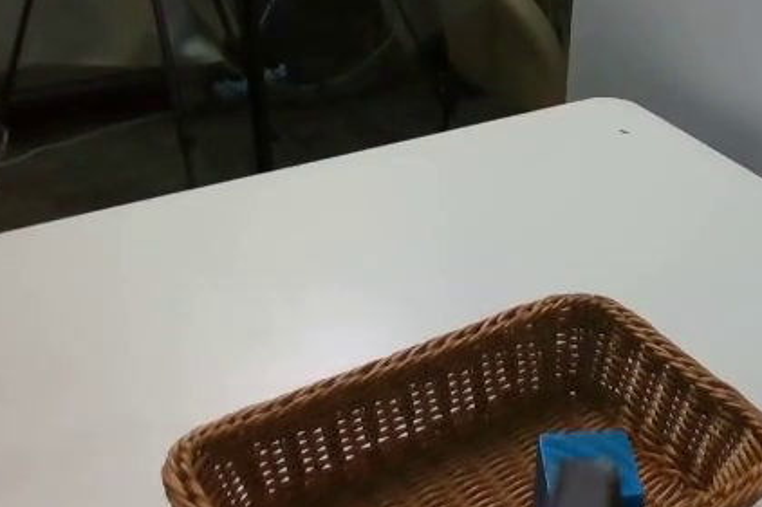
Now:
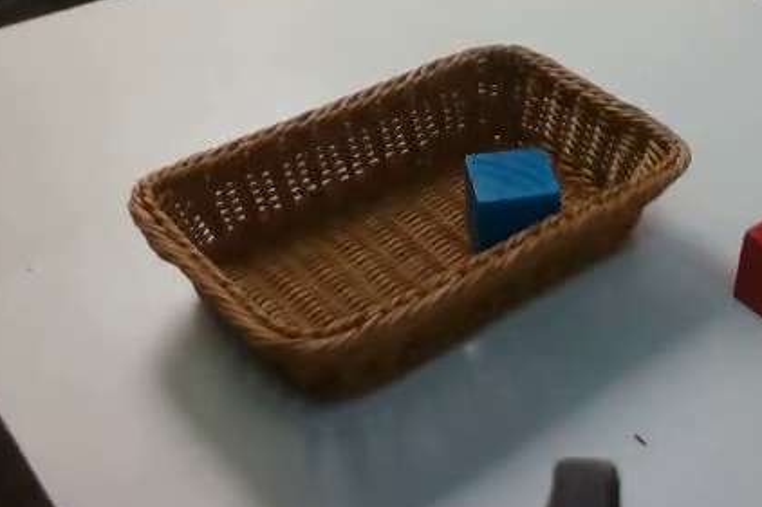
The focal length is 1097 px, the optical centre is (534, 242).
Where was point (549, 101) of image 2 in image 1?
[634, 363]
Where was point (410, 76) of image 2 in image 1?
[485, 326]
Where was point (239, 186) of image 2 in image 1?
[286, 445]
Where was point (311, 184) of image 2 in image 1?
[366, 443]
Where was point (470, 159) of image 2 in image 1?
[543, 439]
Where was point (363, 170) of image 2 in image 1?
[425, 427]
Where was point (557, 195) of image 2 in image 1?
[638, 496]
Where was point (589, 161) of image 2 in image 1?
[674, 438]
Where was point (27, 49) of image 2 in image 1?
[90, 244]
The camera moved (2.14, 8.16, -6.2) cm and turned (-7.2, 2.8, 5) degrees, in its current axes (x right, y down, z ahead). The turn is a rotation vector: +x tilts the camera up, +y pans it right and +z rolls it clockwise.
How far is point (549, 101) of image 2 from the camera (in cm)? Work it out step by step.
In image 1: (634, 363)
Lens distortion: small
With the camera's turn undone = (634, 363) rotated by (7.2, -2.8, -5) degrees = (584, 218)
Shift in y = 218 - 101 = 117 px
Pixels from centre = 218 - 242 = -24 px
Depth = (focal length · move down - pixels from centre · move ahead) / shift = (1097 · 8.16 - (-24) · (-6.2)) / 117 = (8951.52 - 148.8) / 117 = 8802.72 / 117 = 75.2 cm
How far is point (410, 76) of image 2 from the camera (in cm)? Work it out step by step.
In image 1: (485, 326)
Lens distortion: small
With the camera's turn undone = (485, 326) rotated by (7.2, -2.8, -5) degrees = (433, 194)
Shift in y = 194 - 76 = 118 px
Pixels from centre = 194 - 242 = -48 px
Depth = (focal length · move down - pixels from centre · move ahead) / shift = (1097 · 8.16 - (-48) · (-6.2)) / 118 = (8951.52 - 297.6) / 118 = 8653.92 / 118 = 73.3 cm
